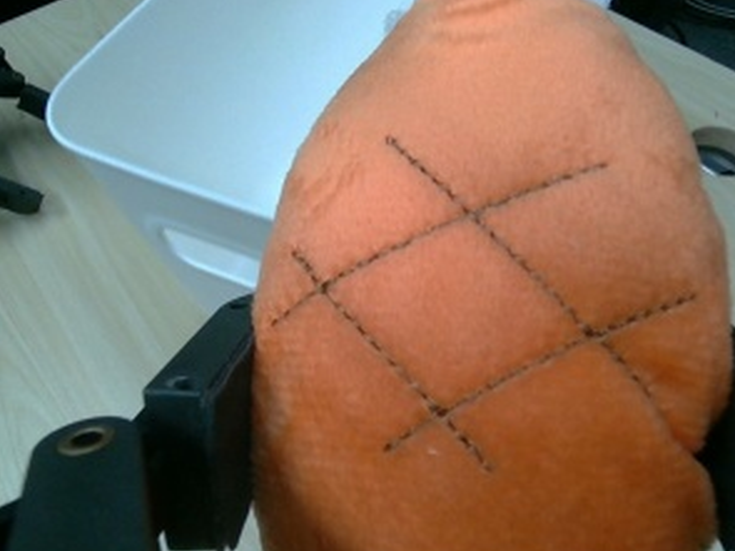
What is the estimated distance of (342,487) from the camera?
67 mm

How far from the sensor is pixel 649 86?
0.216ft

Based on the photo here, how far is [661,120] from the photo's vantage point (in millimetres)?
63

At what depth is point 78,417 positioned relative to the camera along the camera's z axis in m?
0.309

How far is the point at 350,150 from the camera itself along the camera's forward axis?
6.8 cm

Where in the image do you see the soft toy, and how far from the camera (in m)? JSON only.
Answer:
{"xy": [489, 310], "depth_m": 0.059}

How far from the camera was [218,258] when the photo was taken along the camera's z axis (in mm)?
247

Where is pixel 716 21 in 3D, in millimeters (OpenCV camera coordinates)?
(1045, -762, 1553)

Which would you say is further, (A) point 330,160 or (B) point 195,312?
(B) point 195,312

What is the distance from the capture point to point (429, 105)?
0.066 metres

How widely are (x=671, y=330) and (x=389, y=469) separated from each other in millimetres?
36

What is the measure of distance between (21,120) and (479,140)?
50.2cm

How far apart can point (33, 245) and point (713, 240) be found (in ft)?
1.373

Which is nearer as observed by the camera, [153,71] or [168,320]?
[153,71]

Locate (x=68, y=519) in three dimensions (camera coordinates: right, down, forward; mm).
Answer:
(-29, 24, 54)

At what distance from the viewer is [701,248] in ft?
0.192

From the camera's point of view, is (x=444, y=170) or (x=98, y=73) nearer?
(x=444, y=170)
